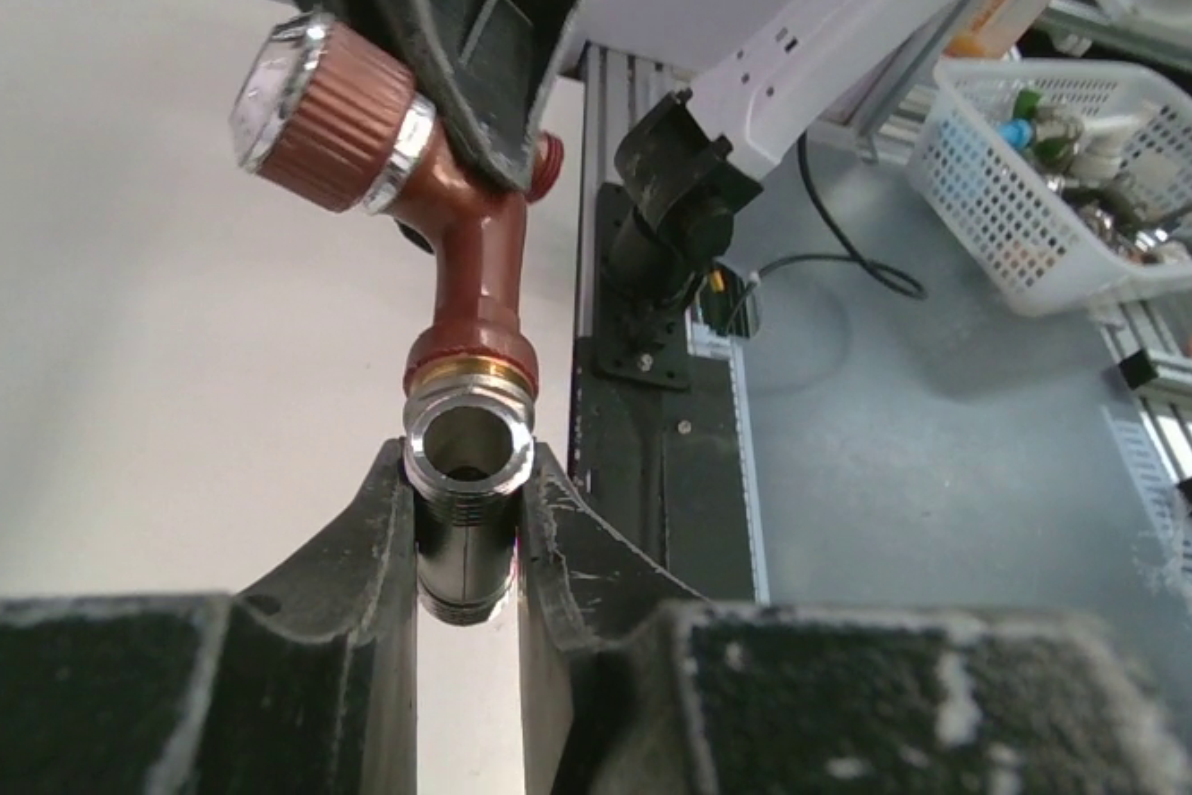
**If the image is covered over from the top downward, is the silvery threaded metal fitting at (469, 410) hidden before the ribbed knob at (333, 149)?
A) yes
B) no**
B)

**Moving the ribbed knob at (333, 149) away from the photo's centre by pulling: which side is the puller on, right or left?
A) right
B) left**
B)

**With y measured upward from the image's bottom edge, which of the silvery threaded metal fitting at (469, 410) or the ribbed knob at (333, 149) comes first when sorting by y descending?
A) the silvery threaded metal fitting
B) the ribbed knob**
B)

